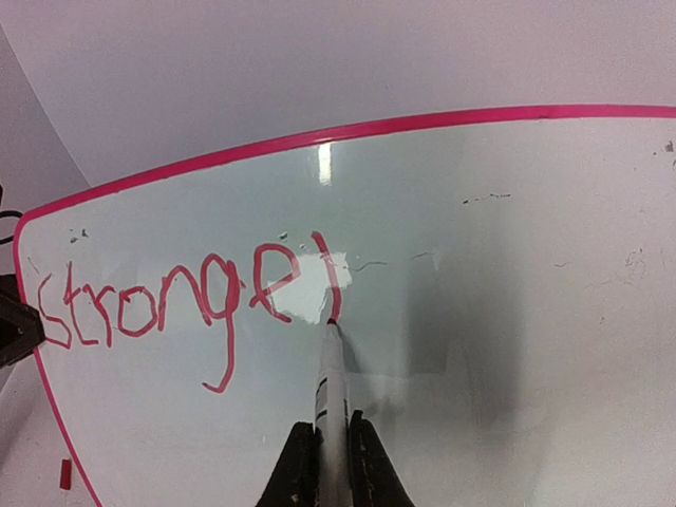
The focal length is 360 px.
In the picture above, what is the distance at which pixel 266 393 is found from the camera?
15.3 centimetres

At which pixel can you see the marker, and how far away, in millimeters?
(332, 375), 115 millimeters

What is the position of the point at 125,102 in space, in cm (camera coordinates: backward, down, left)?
(-54.0, -27.0, 36.5)

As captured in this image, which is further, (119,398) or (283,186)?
(119,398)

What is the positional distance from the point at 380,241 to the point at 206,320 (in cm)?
8.5

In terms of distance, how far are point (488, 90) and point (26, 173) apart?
2.774ft

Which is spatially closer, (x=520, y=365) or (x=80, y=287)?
(x=520, y=365)

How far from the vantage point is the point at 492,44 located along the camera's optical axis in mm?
358

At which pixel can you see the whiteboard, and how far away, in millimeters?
[507, 317], 132 millimeters

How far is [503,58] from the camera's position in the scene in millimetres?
365

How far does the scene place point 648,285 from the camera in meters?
0.118

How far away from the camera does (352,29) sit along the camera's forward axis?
15.37 inches

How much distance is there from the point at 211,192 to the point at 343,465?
121 millimetres

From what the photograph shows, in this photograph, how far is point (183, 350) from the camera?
16.0 centimetres

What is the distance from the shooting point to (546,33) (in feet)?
1.060

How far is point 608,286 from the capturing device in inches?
4.83

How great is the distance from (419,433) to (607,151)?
14.5cm

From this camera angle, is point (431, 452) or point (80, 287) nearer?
point (431, 452)

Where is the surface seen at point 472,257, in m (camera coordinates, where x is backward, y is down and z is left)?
(-0.133, 0.001, -0.055)
